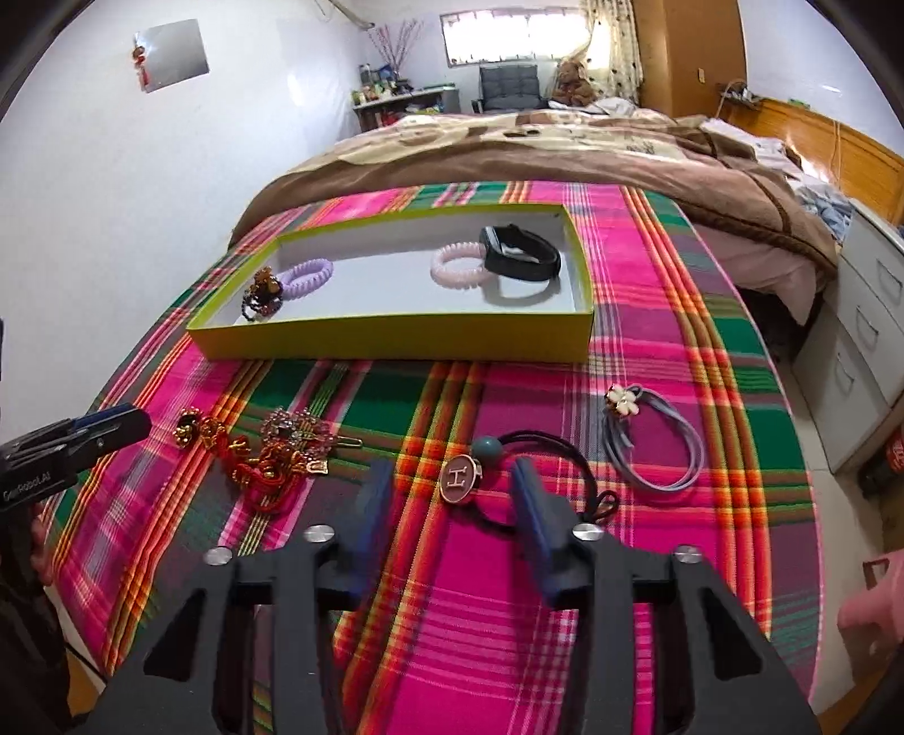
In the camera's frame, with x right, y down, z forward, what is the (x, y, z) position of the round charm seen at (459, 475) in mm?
4, 37, 132
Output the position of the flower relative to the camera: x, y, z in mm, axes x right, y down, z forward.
75, 9, 136
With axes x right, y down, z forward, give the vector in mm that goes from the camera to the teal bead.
16, 28, 137
